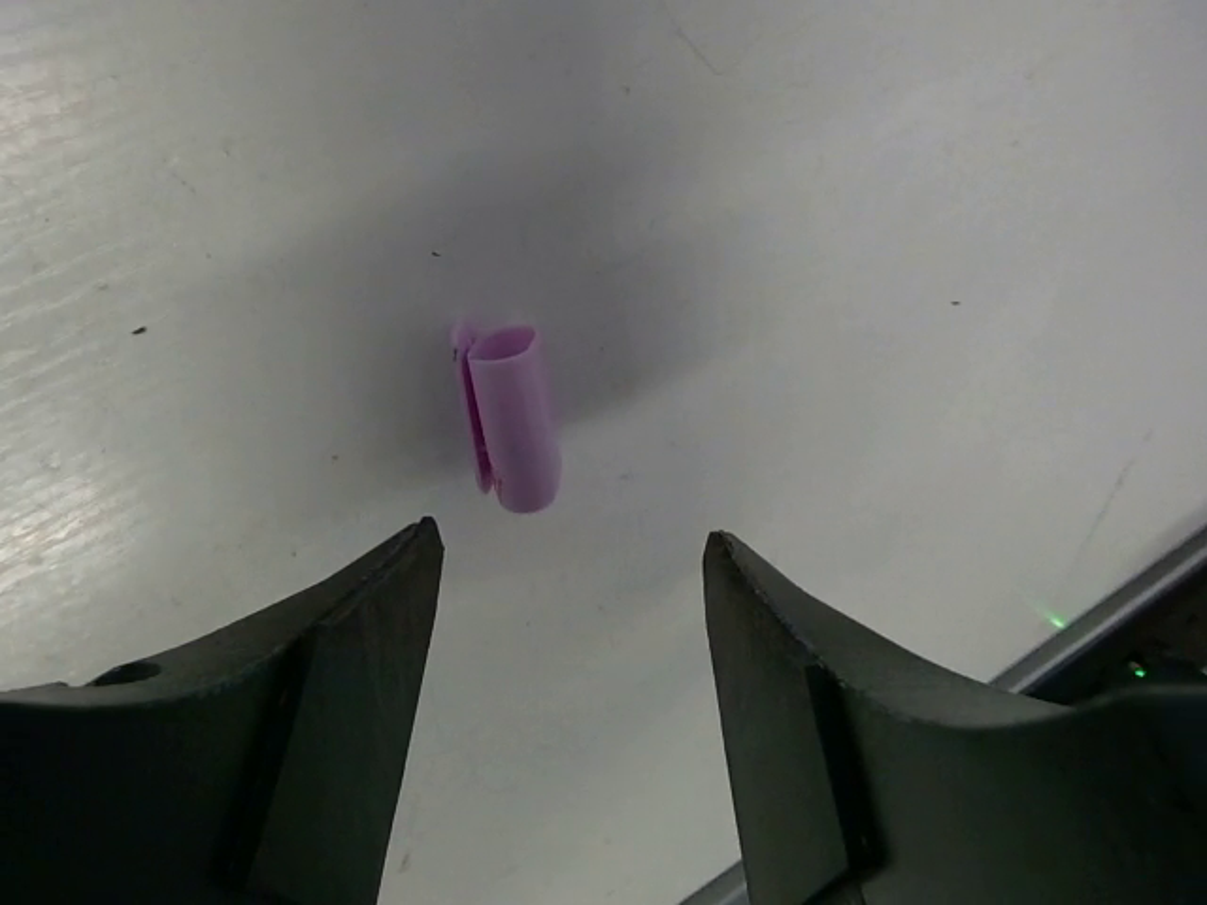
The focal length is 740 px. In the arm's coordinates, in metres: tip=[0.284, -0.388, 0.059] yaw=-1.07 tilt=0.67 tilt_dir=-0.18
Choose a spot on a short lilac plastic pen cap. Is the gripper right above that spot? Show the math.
Short lilac plastic pen cap: at (500, 362)
Going straight down, the gripper lands at: (524, 495)
Gap right in the image ≈ -0.005 m
Gap up in the image ≈ 0.032 m
Image right, in the arm's axes = (cos(yaw), sin(yaw)) = (cos(-1.07), sin(-1.07)) = (0.480, -0.877)
Image up, in the arm's axes = (-sin(yaw), cos(yaw)) = (0.877, 0.480)
Move = gap right × image right + gap up × image up = -0.005 × (0.480, -0.877) + 0.032 × (0.877, 0.480) = (0.026, 0.020) m
Target = tip + move = (0.284, -0.388) + (0.026, 0.020) = (0.310, -0.368) m
Distance to move = √(0.026² + 0.020²) = 0.033 m
Lined up (within 0.02 m)? 0.033 ≥ 0.02, so no
